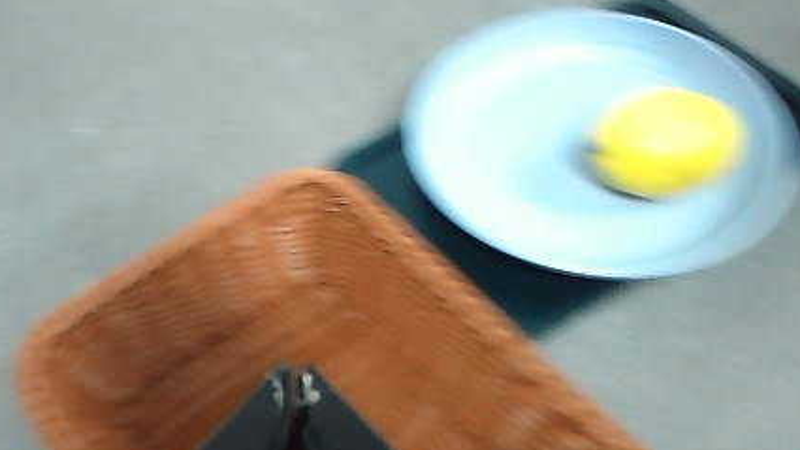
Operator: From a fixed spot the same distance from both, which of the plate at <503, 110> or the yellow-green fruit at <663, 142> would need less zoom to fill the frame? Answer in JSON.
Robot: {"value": "the plate"}
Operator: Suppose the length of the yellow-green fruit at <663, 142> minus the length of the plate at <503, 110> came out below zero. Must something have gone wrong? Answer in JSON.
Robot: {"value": "no"}
